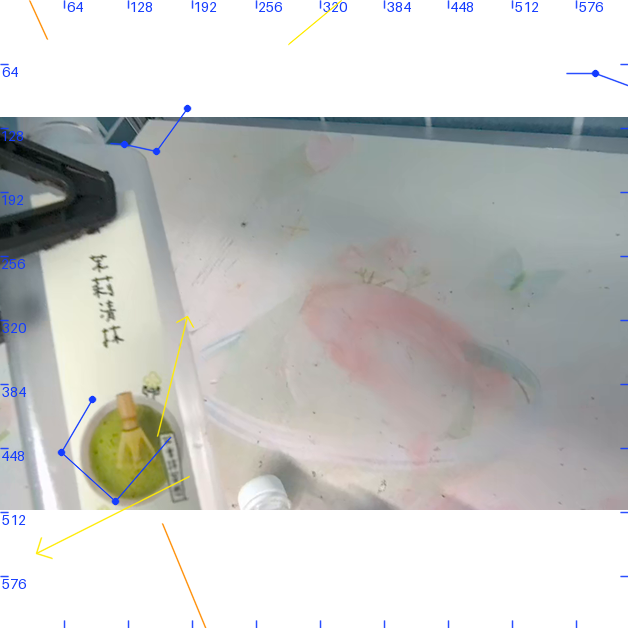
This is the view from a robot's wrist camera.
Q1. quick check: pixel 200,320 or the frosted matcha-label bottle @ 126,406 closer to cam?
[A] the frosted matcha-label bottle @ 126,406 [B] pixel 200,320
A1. A

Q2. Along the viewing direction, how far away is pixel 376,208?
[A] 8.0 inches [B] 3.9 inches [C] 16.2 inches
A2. C

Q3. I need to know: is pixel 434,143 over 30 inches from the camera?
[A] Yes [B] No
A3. B

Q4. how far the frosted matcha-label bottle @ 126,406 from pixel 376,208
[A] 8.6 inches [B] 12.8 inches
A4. B

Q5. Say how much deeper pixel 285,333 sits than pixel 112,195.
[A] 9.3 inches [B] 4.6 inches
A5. A

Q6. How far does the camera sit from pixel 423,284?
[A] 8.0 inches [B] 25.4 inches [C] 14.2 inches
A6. C

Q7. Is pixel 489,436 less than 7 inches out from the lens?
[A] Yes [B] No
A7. B

